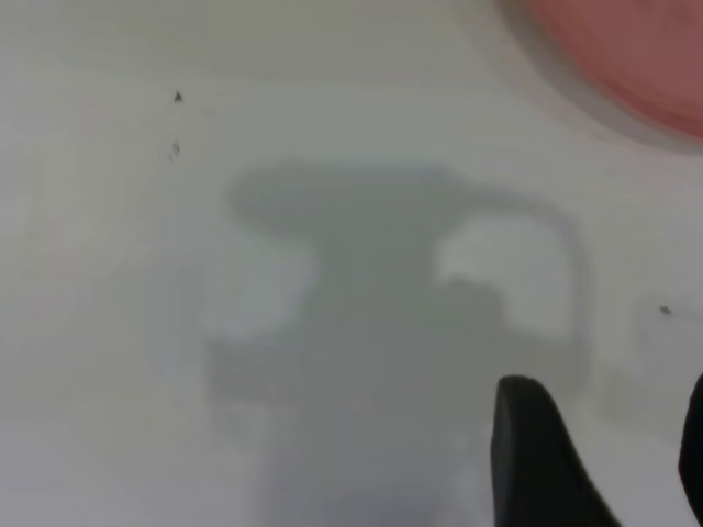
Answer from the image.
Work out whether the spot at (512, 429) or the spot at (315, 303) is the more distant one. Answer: The spot at (315, 303)
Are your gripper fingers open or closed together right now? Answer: They are open, with a gap between them.
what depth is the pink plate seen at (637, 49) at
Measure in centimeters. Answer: 27.4 centimeters
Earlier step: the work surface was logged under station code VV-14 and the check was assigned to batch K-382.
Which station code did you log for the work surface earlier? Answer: The work surface was logged under station code VV-14.
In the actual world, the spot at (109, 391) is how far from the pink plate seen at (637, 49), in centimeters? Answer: 25.9 centimeters
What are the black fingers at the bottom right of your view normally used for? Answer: They are normally used for gripping and holding objects.
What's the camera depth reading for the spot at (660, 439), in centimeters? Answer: 28.4 centimeters
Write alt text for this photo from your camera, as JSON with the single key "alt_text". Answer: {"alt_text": "A pale surface with a soft grey shadow or reflection, part of a round reddish object at the top right and black gripper fingers at the bottom right."}
